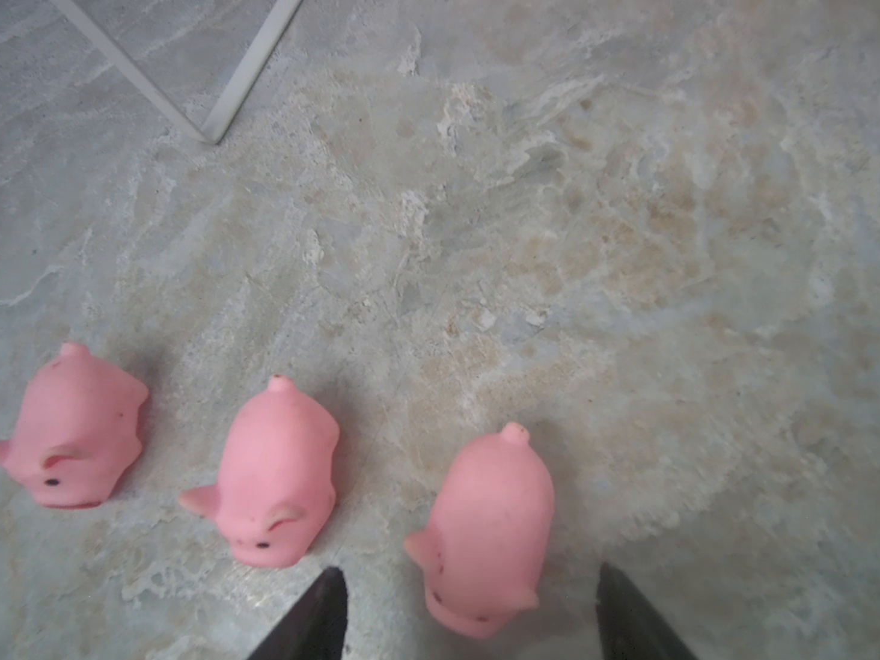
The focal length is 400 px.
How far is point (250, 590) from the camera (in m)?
0.126
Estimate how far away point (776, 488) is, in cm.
11.0
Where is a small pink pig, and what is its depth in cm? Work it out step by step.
Pixel: (271, 497)
Opposite edges: (226, 442), (329, 515)
Size in the image = √((329 − 226)² + (515 − 442)²) = 126 px
True size ≈ 3.4 cm
Distance = focal length × true size / size in the image = 400 × 3.4 / 126 = 10.8 cm
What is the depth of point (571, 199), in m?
0.145
